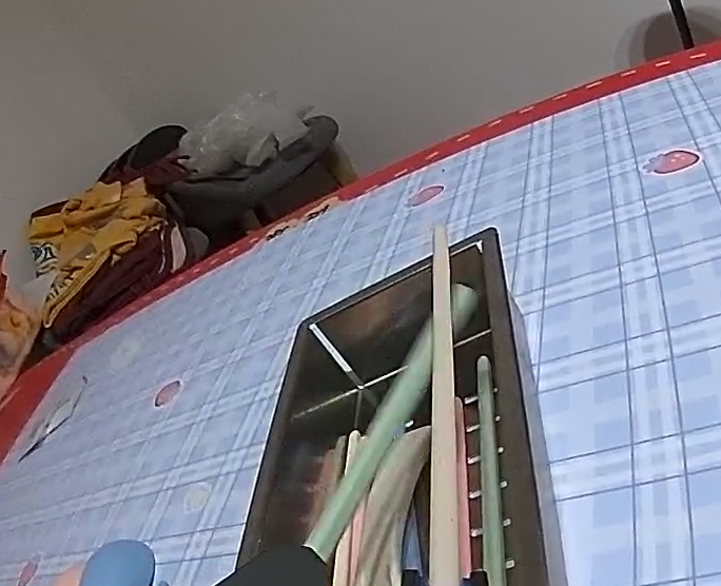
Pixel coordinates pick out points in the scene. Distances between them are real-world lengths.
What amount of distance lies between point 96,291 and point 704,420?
0.886 metres

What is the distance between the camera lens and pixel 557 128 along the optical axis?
0.418 metres

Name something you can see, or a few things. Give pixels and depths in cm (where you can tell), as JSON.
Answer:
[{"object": "cream chopstick", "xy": [439, 395]}, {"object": "steel utensil box", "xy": [521, 395], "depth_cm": 16.7}]

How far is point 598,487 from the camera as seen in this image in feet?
0.582

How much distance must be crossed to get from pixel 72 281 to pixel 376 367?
0.799 m

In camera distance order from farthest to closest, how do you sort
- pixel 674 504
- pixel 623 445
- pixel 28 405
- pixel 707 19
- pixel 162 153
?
pixel 162 153 > pixel 707 19 > pixel 28 405 > pixel 623 445 > pixel 674 504

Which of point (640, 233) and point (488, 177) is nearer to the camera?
point (640, 233)

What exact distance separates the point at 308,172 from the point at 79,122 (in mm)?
544

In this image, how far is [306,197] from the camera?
4.103ft

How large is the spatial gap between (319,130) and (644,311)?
0.999 metres

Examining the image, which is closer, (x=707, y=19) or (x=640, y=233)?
(x=640, y=233)

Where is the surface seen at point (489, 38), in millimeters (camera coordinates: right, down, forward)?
(224, -484, 1133)

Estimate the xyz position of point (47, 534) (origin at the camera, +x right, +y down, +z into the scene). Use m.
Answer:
(-0.223, 0.156, 0.392)

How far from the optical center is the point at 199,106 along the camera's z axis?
4.424ft

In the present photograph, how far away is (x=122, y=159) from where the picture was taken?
4.038ft

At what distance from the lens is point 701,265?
0.229m

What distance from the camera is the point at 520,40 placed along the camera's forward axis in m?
1.118

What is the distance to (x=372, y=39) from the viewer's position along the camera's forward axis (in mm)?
1189
